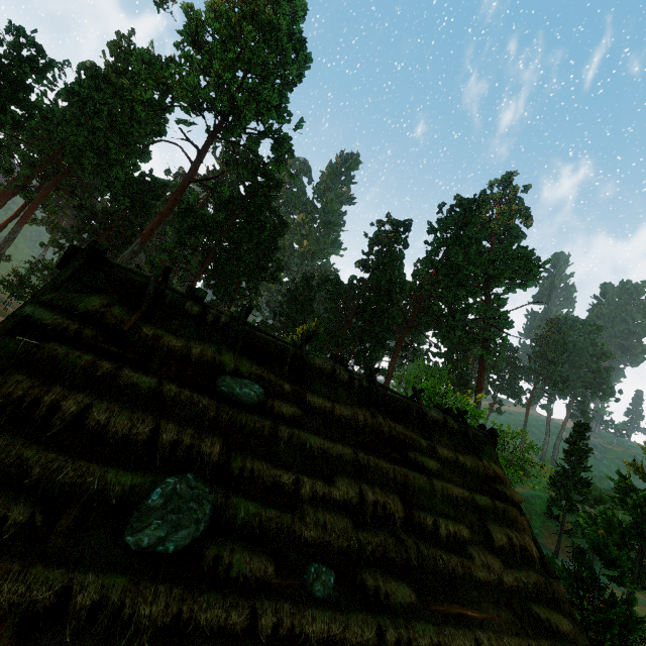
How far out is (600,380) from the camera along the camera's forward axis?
7175 cm

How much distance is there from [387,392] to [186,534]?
608cm

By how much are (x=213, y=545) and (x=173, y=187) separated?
5507 cm

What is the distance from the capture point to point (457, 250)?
144ft

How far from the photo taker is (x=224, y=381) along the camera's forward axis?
6.02 m

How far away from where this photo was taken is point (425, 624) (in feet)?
16.5

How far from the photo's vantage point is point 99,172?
127 ft

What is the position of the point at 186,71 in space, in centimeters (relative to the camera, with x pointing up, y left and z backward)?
(2338, 1270, -2998)

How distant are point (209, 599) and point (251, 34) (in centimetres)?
4668

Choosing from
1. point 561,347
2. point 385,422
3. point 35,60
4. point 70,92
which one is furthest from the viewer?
point 561,347

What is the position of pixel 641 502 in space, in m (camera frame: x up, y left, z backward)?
(-12.38, -22.00, -22.31)

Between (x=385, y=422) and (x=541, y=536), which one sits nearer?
(x=385, y=422)

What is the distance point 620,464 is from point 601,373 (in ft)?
81.5

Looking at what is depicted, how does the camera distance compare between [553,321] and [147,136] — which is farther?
[553,321]

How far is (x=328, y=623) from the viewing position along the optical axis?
169 inches

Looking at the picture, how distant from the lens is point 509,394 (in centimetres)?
7025

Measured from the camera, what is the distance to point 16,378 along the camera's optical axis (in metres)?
4.27

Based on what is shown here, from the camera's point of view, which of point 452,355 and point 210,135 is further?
point 452,355

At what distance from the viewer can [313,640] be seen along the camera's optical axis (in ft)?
13.6

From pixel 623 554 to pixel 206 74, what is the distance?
50.8 meters

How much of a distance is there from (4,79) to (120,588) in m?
44.7

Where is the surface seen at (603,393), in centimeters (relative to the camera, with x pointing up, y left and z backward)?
(-1534, -6125, -7062)

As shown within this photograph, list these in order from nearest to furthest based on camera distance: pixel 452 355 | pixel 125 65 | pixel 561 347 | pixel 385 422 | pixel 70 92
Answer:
pixel 385 422
pixel 70 92
pixel 125 65
pixel 452 355
pixel 561 347
